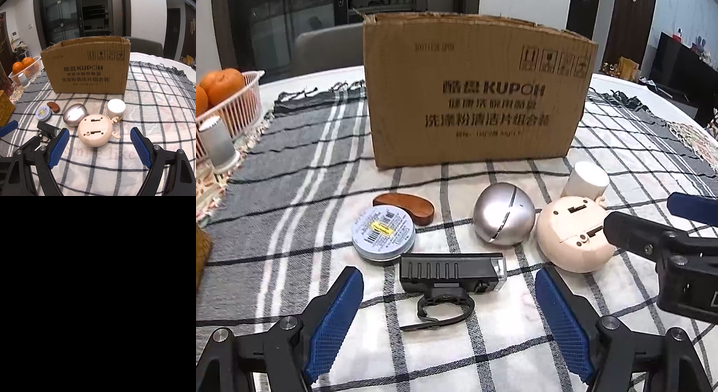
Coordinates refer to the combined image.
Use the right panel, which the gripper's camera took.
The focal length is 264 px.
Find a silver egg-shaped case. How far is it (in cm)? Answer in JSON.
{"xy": [503, 220], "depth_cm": 19.7}
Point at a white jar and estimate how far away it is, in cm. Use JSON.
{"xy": [585, 177], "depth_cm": 22.0}
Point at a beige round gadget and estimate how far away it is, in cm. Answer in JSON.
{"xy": [573, 234], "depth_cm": 18.1}
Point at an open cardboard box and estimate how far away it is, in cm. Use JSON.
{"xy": [478, 88], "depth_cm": 22.4}
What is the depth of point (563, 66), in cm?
21.8
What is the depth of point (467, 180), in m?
0.269
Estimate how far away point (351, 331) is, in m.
0.153
